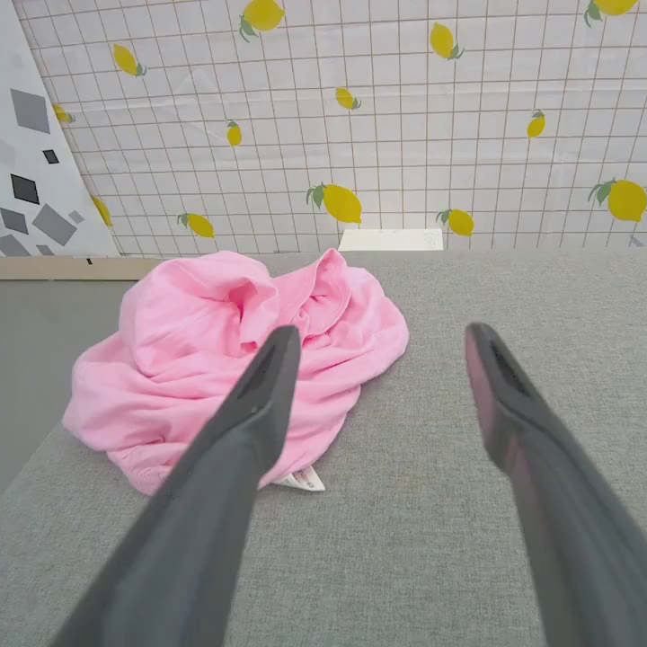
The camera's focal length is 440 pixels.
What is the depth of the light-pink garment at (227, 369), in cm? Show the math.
True size ≈ 20.2 cm
Opposite edges: (135, 486), (310, 264)
Size in pixels = √((310 − 135)² + (486 − 264)²) = 283 px
Distance from the camera = focal length × true size ÷ size in pixels = 440 × 20.2 ÷ 283 = 31.4 cm
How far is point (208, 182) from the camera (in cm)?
95.9
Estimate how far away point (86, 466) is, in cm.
27.9
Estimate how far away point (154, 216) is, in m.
1.02
